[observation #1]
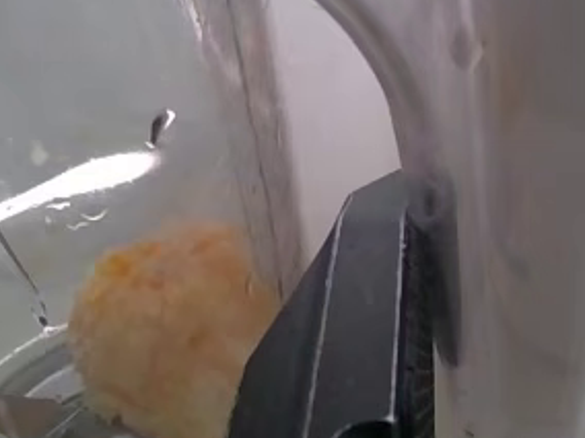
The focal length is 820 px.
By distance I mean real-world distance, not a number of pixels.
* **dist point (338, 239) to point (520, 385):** 3 cm
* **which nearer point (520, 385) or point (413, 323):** Point (413, 323)
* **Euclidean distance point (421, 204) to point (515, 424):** 3 cm
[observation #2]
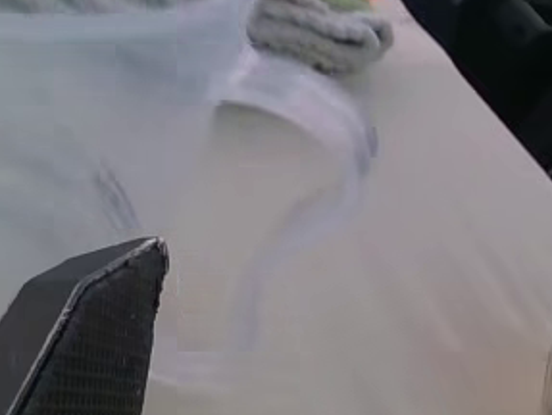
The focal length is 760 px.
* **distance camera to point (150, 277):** 9 cm
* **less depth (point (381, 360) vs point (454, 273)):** Point (381, 360)
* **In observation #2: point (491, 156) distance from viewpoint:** 33 cm
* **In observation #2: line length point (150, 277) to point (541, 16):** 82 cm
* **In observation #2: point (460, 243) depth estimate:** 27 cm
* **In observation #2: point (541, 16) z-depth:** 82 cm
